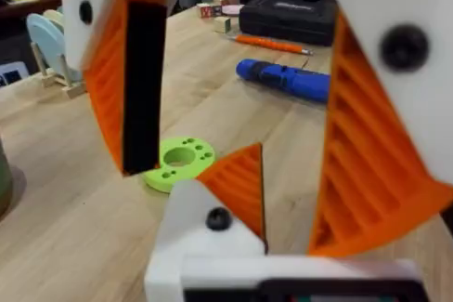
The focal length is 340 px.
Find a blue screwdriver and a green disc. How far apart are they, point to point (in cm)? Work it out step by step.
Blue screwdriver: pixel (283, 78), depth ≈ 56.8 cm
Green disc: pixel (179, 162), depth ≈ 42.8 cm
Gap in the image plane ≈ 19.2 cm
Depth gap = 56.8 − 42.8 = 14.0 cm
Distance = √(gap in the image plane² + depth gap²) = √(19.2² + 14.0²) = 23.8 cm
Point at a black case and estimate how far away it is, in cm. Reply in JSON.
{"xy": [292, 16], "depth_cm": 76.6}
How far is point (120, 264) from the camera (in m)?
0.311
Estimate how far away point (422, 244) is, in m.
0.344
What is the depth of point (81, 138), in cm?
46.1
